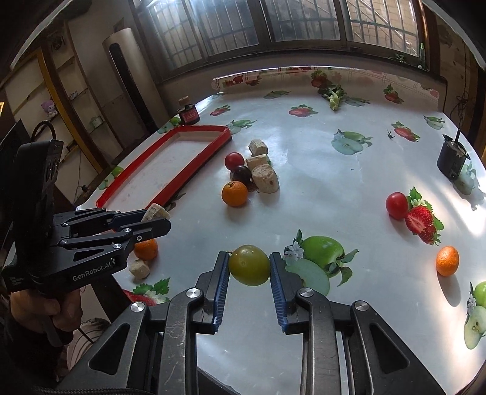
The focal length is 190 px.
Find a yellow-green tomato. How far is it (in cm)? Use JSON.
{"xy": [249, 265], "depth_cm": 10.7}
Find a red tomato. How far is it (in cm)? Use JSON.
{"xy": [396, 205], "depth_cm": 16.9}
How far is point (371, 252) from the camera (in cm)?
16.8
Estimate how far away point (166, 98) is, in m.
1.811
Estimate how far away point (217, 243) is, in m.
0.225
